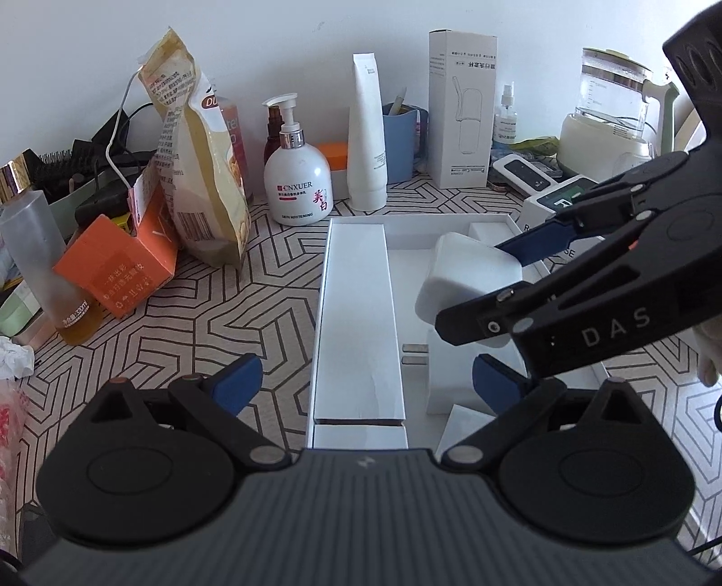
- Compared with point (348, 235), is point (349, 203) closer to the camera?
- nope
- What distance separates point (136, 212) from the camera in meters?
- Looks like 0.224 m.
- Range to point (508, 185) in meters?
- It's roughly 0.434 m from the lens.
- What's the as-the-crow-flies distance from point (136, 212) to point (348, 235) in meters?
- Straight line: 0.183 m.
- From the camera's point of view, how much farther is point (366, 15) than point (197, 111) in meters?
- 0.152 m, approximately.
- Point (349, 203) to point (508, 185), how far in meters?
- ~0.227 m
